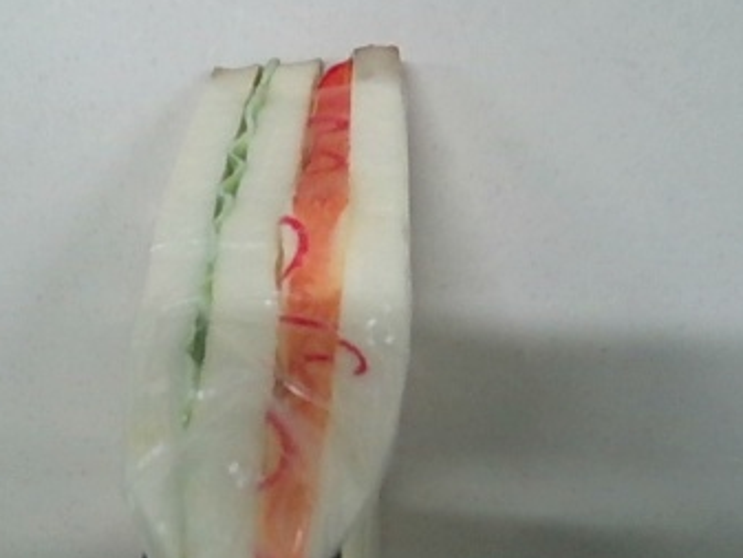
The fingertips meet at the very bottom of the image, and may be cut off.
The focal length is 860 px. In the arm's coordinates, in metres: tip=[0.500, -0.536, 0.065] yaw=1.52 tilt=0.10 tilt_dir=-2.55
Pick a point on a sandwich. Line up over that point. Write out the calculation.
Sandwich: pixel (276, 294)
Spot straight below the gripper: (253, 554)
Offset right in the picture ≈ 0.006 m
Offset up in the picture ≈ 0.052 m
Picture right, in the arm's axes = (cos(yaw), sin(yaw)) = (cos(1.52), sin(1.52)) = (0.051, 0.999)
Picture up, in the arm's axes = (-sin(yaw), cos(yaw)) = (-0.999, 0.051)
Move = offset right · picture right + offset up · picture up = 0.006 · (0.051, 0.999) + 0.052 · (-0.999, 0.051) = (-0.052, 0.009) m
Goal = tip + move = (0.500, -0.536) + (-0.052, 0.009) = (0.448, -0.527) m
Length of the move = √((-0.052)² + 0.009²) = 0.053 m
Already lined up (within 0.02 m)? 0.053 ≥ 0.02, so no
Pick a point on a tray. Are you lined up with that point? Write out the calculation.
Tray: pixel (708, 5)
Spot straight below the gripper: (253, 554)
Offset right in the picture ≈ 0.104 m
Offset up in the picture ≈ 0.113 m
Picture right, in the arm's axes = (cos(yaw), sin(yaw)) = (cos(1.52), sin(1.52)) = (0.051, 0.999)
Picture up, in the arm's axes = (-sin(yaw), cos(yaw)) = (-0.999, 0.051)
Move = offset right · picture right + offset up · picture up = 0.104 · (0.051, 0.999) + 0.113 · (-0.999, 0.051) = (-0.108, 0.110) m
Goal = tip + move = (0.500, -0.536) + (-0.108, 0.110) = (0.392, -0.426) m
Length of the move = √((-0.108)² + 0.110²) = 0.154 m
Lined up (within 0.02 m)? 0.154 ≥ 0.02, so no
